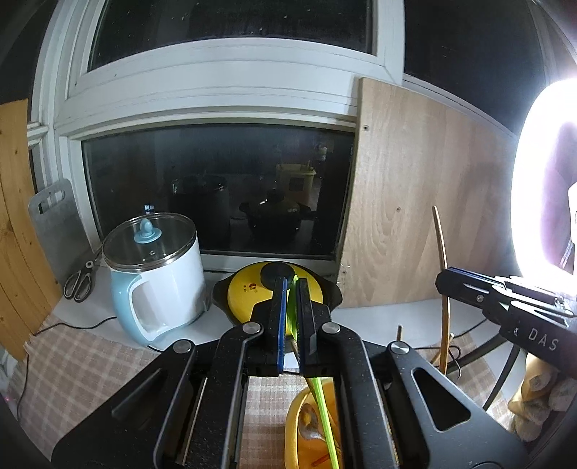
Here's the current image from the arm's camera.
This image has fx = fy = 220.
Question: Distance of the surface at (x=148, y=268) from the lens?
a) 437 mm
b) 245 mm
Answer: b) 245 mm

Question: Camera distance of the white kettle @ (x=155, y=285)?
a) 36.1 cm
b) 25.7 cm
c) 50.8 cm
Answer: b) 25.7 cm

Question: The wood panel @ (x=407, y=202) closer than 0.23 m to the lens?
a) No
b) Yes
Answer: a) No

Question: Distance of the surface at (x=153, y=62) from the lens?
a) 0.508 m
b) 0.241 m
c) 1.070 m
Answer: b) 0.241 m

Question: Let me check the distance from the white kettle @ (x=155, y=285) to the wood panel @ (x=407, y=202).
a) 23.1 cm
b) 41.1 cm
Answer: b) 41.1 cm

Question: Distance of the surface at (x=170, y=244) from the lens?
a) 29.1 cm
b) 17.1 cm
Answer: a) 29.1 cm

